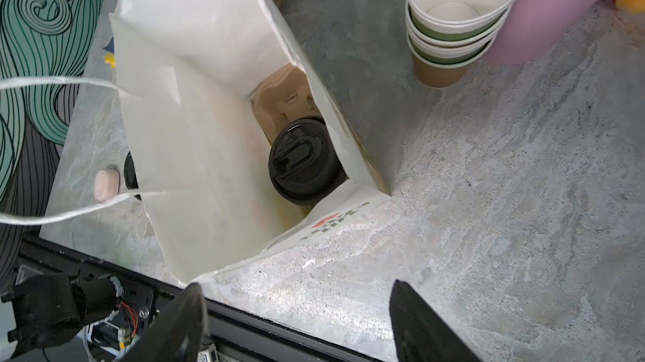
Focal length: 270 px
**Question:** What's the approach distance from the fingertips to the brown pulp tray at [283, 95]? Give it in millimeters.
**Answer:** 338 mm

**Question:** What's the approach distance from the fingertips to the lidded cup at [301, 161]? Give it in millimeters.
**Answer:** 169 mm

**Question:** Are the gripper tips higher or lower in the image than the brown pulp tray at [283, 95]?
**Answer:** lower

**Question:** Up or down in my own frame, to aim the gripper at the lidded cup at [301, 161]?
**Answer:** down

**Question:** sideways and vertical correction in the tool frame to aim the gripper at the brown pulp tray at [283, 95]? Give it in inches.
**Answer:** 0.6 in left, then 1.4 in down

